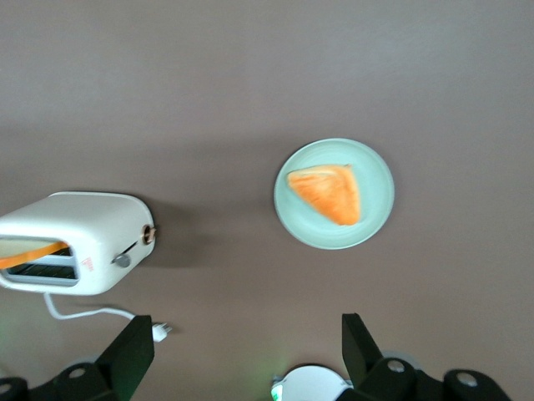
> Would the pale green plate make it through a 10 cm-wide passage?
nope
